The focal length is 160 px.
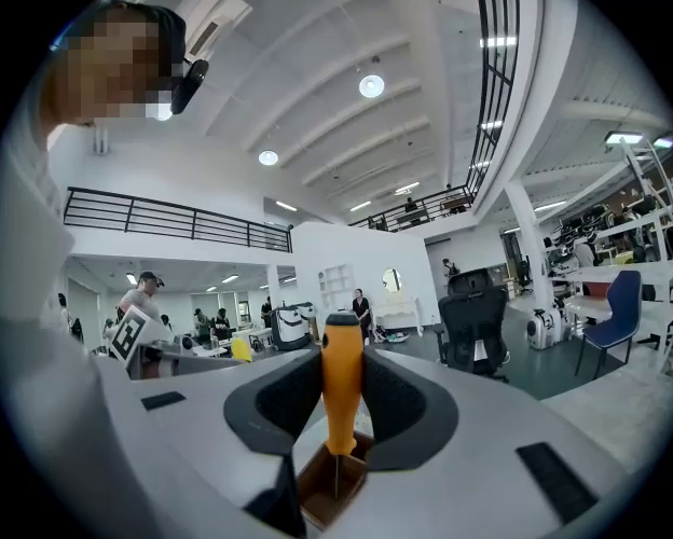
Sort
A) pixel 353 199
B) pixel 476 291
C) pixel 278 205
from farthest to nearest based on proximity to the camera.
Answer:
pixel 353 199
pixel 278 205
pixel 476 291

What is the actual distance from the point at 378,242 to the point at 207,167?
5.182 meters

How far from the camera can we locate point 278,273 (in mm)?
5894

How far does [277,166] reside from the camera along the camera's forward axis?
547.5 cm

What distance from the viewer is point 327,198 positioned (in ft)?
26.002

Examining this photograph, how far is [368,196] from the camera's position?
7834mm

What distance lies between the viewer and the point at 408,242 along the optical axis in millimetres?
3587

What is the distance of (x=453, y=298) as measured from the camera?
100.8cm

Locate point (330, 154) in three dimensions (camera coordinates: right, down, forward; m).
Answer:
(-0.250, -4.348, 5.413)

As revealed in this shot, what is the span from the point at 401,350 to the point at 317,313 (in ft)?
8.753

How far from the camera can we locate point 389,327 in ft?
11.399

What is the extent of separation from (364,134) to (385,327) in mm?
6132

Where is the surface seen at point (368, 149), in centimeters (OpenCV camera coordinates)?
(112.3, -437.2, 505.2)

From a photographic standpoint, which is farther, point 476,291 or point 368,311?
point 368,311

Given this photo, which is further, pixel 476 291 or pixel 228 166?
pixel 228 166

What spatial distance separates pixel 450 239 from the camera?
486.1 cm

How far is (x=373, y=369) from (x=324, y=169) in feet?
23.366

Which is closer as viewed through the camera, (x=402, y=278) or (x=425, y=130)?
(x=402, y=278)

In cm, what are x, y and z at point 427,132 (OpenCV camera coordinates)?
(320.6, -493.8, 429.0)

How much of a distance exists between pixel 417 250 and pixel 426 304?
4.048 ft

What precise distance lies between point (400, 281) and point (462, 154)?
5.807m

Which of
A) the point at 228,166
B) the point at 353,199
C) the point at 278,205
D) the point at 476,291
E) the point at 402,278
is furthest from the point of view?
the point at 353,199

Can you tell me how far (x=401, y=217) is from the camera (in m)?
5.211
